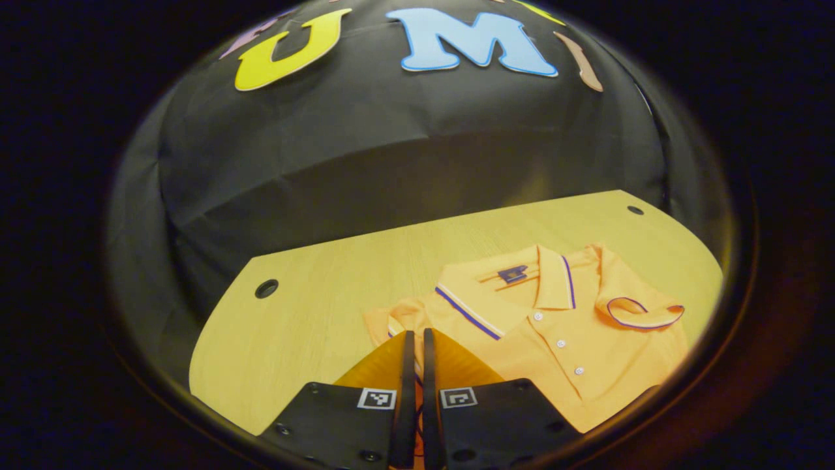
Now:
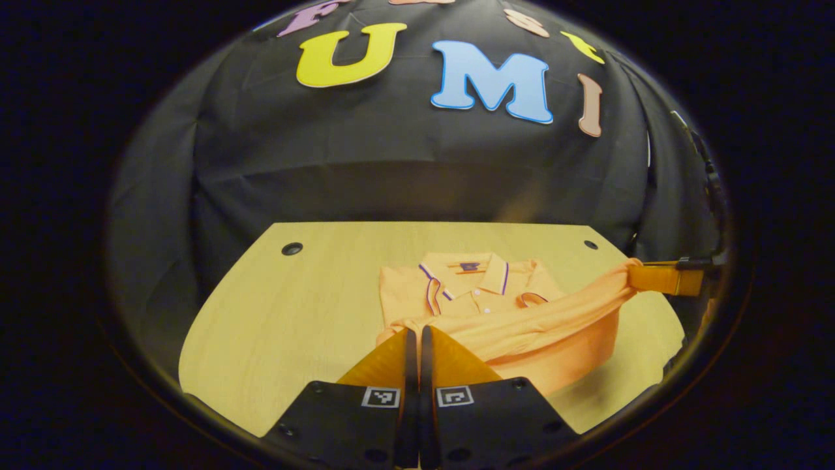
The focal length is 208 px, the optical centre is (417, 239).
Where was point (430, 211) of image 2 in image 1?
[437, 205]
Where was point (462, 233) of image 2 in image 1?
[488, 226]
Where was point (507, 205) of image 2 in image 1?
[534, 180]
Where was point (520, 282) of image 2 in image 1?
[590, 281]
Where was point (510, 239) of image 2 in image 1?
[551, 223]
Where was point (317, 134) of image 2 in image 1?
[271, 140]
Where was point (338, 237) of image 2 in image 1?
[321, 263]
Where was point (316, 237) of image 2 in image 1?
[295, 269]
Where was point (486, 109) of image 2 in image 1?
[476, 66]
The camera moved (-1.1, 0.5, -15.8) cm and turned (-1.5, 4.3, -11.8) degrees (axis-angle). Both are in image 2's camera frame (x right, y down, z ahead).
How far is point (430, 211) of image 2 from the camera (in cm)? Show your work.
Match in image 1: (437, 205)
Lens distortion: small
Corrected for the turn = (437, 205) rotated by (1.5, -4.3, 11.8) degrees = (429, 203)
Disparity in y = 203 − 211 = -8 px, too small to triangulate
Depth ≈ 58.3 cm
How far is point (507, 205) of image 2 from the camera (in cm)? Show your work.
Match in image 1: (534, 180)
Lens distortion: too large to triangulate
Depth ≈ 59.3 cm
